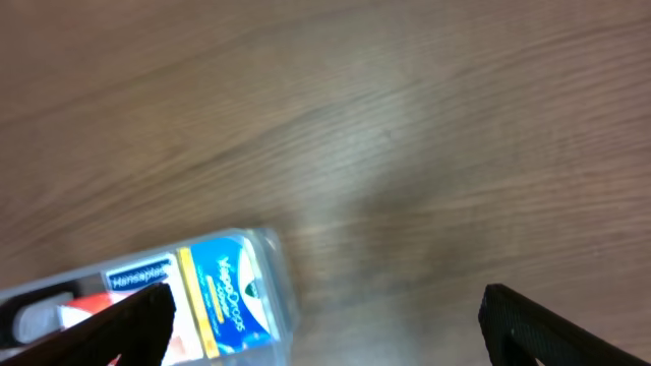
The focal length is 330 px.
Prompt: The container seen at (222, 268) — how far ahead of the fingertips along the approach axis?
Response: 7.3 in

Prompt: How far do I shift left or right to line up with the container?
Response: left 3.9 in

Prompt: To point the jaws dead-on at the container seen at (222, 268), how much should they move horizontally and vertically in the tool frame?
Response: left 3.9 in / down 5.5 in

